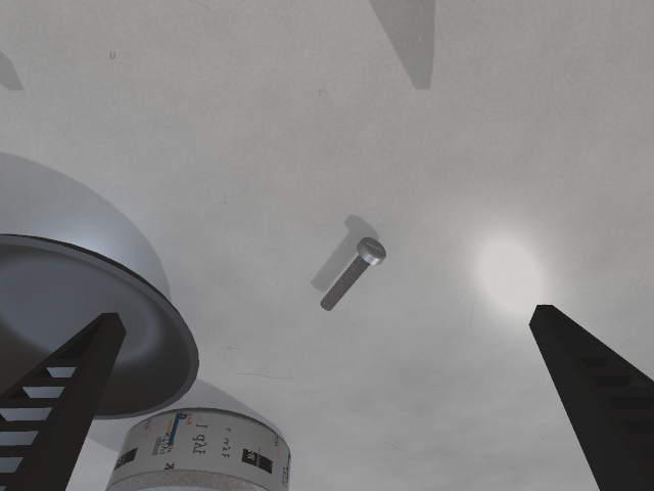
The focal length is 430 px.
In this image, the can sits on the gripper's left.
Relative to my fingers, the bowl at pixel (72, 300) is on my left.
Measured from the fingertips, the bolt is 1.5 in away.
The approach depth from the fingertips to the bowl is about 1.6 in.
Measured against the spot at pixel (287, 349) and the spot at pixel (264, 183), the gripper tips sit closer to the spot at pixel (264, 183).
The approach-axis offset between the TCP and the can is 0.8 in.
